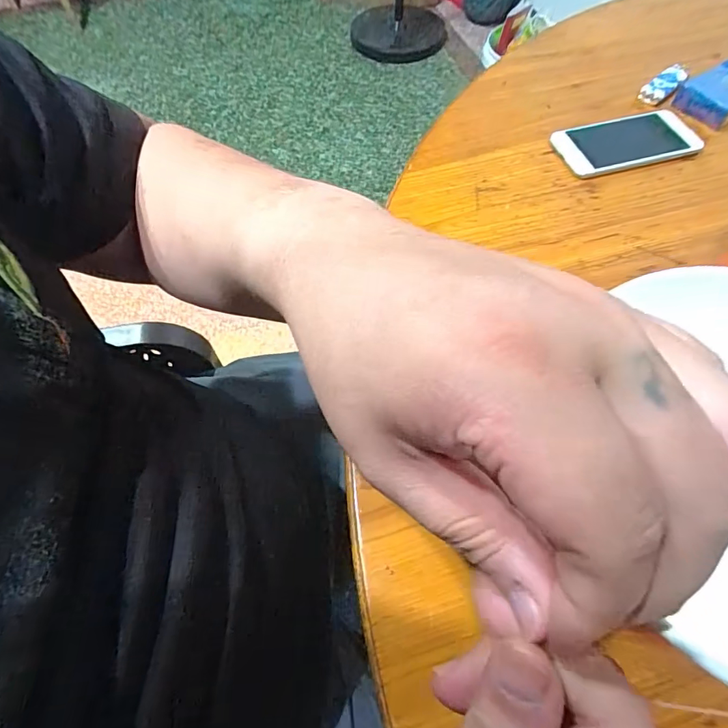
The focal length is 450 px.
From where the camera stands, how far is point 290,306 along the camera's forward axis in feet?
0.498

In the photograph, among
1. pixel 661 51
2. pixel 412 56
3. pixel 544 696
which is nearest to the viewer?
pixel 544 696

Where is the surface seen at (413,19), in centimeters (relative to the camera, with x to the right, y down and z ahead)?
(20.8, -144.2, 186.4)

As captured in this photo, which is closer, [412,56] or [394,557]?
[394,557]

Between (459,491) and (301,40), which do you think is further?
(301,40)

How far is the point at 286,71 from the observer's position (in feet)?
6.179

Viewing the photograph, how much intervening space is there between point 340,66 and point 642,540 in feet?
7.204

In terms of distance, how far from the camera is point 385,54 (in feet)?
6.131

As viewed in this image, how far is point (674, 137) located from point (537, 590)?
50.2cm

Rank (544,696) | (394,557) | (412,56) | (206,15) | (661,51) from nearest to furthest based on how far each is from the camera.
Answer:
1. (544,696)
2. (394,557)
3. (661,51)
4. (412,56)
5. (206,15)

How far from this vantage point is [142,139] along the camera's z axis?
0.277m

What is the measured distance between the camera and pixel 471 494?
0.409 ft

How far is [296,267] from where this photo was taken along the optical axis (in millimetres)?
153

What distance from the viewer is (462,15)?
6.419 feet

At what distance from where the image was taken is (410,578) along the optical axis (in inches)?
10.25

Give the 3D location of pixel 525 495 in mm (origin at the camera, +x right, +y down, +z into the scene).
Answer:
(34, 28, 94)

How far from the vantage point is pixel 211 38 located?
2032 mm

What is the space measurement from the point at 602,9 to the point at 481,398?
70.4 centimetres

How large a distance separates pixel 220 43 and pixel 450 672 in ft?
8.248

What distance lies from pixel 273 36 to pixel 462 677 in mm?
2516

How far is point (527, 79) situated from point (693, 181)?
8.27 inches

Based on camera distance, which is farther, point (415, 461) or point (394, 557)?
point (394, 557)

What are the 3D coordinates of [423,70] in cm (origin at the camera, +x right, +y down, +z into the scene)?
(24.9, -122.8, 186.1)
